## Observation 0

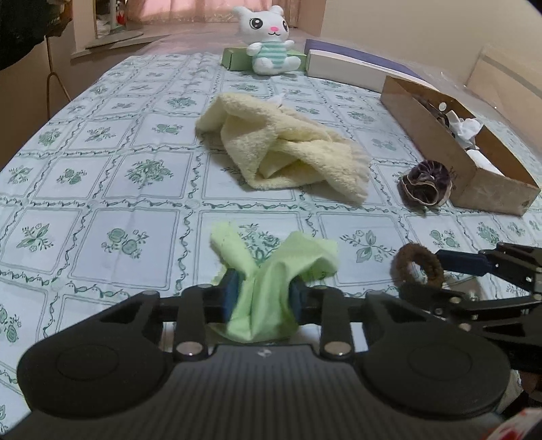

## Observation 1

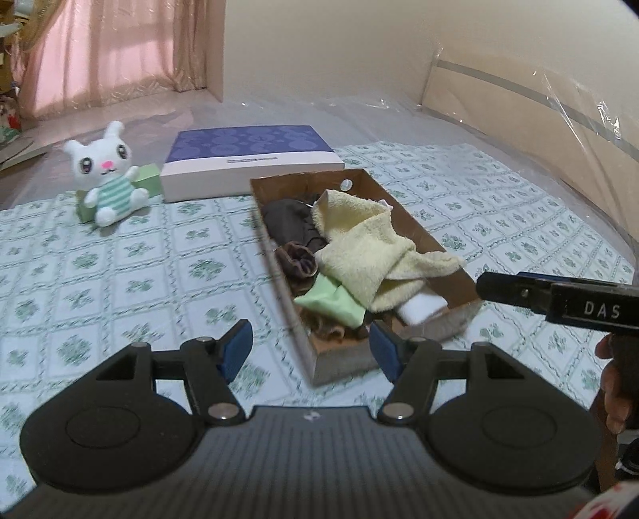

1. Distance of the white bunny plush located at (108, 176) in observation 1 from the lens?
41.5 cm
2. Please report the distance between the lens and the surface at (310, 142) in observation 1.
64.5 cm
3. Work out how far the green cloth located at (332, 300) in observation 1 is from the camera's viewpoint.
32.4 cm
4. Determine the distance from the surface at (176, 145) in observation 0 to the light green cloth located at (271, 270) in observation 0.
20.2 cm
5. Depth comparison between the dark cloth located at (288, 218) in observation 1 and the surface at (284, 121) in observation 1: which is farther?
the surface at (284, 121) in observation 1
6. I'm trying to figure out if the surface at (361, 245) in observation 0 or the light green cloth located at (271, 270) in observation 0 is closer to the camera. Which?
the light green cloth located at (271, 270) in observation 0
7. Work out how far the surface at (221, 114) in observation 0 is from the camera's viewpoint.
25.3 cm
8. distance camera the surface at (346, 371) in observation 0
5.0 cm
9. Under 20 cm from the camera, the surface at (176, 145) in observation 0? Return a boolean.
false
